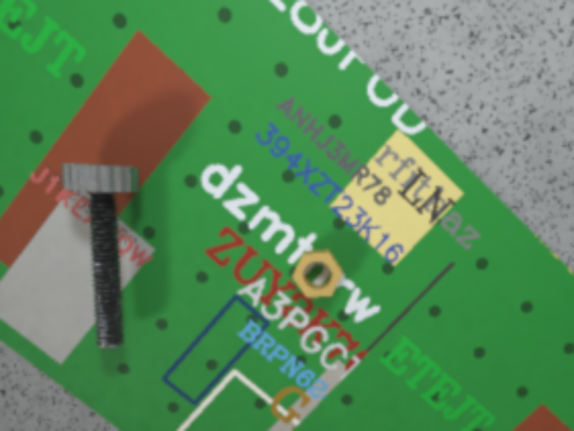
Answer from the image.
### Between the bolt at <105, 240> and the nut at <327, 284>, what's the distance in meters? Answer in JSON.
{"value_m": 0.127}

### Checking: how far is the surface at <23, 37> from the surface at <346, 268> in meters? Answer in JSON.
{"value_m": 0.218}

### How far from the camera would you say the bolt at <105, 240> is in meters? Answer in JSON.
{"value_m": 0.306}

### Let me know the depth of the surface at <456, 92>. Answer in meters. Answer in JSON.
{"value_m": 0.308}

### If I'm looking through this camera, how far away is the nut at <327, 284> in meters? Answer in JSON.
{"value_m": 0.308}

